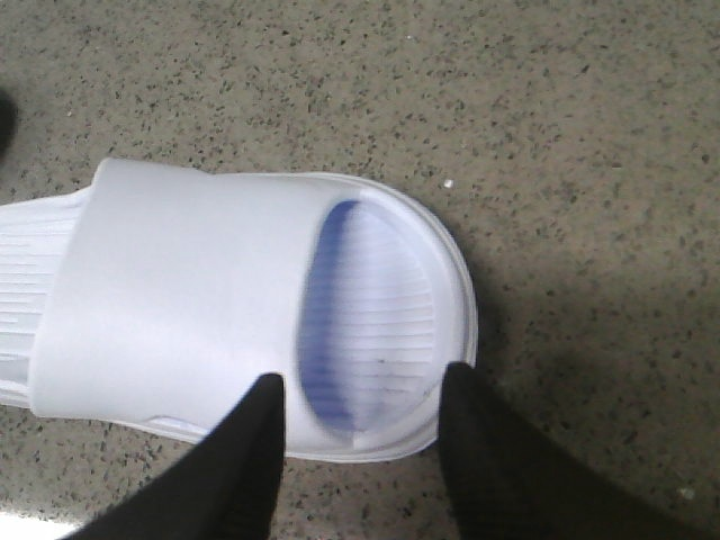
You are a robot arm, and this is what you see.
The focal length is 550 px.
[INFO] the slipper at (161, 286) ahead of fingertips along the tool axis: 5.5 centimetres
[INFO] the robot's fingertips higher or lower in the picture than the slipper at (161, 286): Lower
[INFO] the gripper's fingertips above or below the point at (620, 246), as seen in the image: Below
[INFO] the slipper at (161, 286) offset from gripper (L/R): Left: 6.1 centimetres
